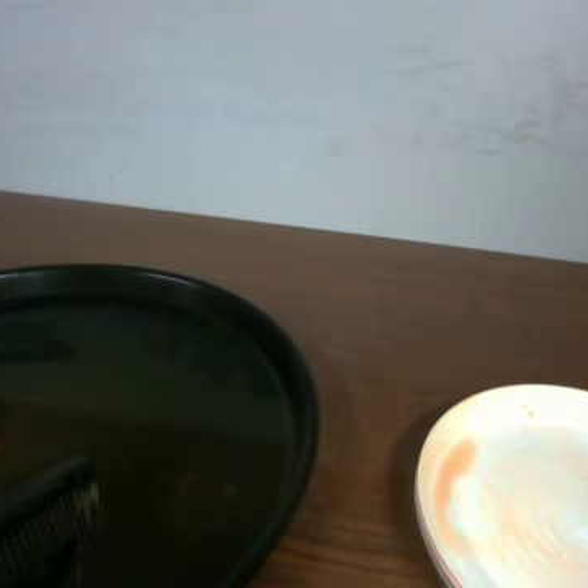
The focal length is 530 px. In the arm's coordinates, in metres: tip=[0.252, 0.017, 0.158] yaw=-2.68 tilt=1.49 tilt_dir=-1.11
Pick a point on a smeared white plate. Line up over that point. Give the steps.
Smeared white plate: at (526, 448)
Going straight down, the gripper lands: below the picture
Error right in the picture ~ 0.123 m
Error up in the picture ~ 0.182 m
Picture right, in the arm's axes = (cos(yaw), sin(yaw)) = (cos(-2.68), sin(-2.68)) = (-0.895, -0.445)
Picture up, in the arm's axes = (-sin(yaw), cos(yaw)) = (0.445, -0.895)
Move = error right * picture right + error up * picture up = 0.123 * (-0.895, -0.445) + 0.182 * (0.445, -0.895) = (-0.029, -0.218) m
New position = tip + move = (0.252, 0.017) + (-0.029, -0.218) = (0.223, -0.201) m
Length of the move = sqrt((-0.029)**2 + (-0.218)**2) = 0.220 m
Lined up to begin with (within 0.02 m)? 0.220 >= 0.02, so no
